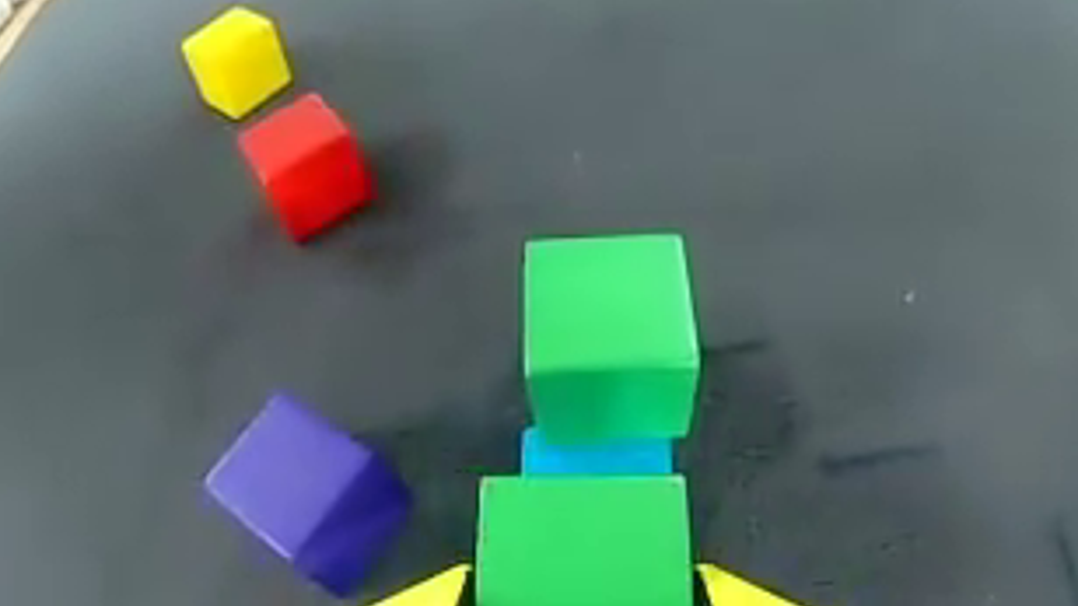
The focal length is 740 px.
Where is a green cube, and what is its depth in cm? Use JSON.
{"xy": [607, 299], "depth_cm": 13.2}
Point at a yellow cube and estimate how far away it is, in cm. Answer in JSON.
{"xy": [232, 54], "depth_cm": 24.8}
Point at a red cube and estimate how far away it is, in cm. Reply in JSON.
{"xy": [302, 155], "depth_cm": 20.4}
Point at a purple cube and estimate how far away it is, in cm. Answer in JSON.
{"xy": [302, 488], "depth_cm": 14.2}
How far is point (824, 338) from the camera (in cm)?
19.6
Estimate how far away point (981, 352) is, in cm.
19.1
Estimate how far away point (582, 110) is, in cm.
25.4
